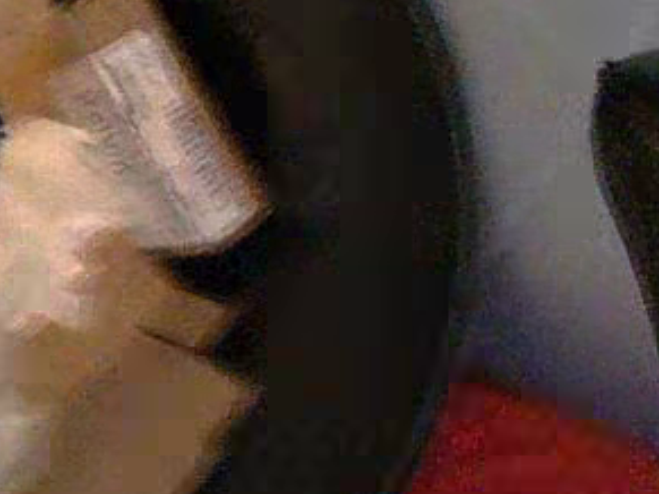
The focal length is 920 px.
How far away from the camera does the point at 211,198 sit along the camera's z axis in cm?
38.4

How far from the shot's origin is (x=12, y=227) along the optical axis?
1.110 ft

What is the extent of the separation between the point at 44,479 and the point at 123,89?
0.507 ft

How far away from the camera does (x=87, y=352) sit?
0.380m

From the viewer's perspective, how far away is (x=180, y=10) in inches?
14.34

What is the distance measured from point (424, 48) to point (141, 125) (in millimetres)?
133

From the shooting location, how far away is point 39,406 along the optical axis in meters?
0.351

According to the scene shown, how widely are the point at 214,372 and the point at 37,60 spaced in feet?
0.515

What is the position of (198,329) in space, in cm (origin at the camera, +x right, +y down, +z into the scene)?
(-6.1, 3.7, 41.2)

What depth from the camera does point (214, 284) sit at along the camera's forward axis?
0.426 meters

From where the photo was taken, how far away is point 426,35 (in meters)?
0.303

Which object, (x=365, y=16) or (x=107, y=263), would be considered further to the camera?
(x=107, y=263)

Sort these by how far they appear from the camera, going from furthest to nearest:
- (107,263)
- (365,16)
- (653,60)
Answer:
1. (107,263)
2. (365,16)
3. (653,60)

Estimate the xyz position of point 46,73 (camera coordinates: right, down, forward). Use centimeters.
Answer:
(-10.7, -6.5, 32.9)

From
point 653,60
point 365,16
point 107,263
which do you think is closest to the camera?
point 653,60

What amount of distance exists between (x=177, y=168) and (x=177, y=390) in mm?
95

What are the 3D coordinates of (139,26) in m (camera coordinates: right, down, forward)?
(-0.076, -0.088, 0.351)

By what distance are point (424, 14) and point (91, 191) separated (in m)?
0.154

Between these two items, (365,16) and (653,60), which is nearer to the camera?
(653,60)

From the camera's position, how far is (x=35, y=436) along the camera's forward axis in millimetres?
344

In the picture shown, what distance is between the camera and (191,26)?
37.1 centimetres

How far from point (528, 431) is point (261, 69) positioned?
0.577ft
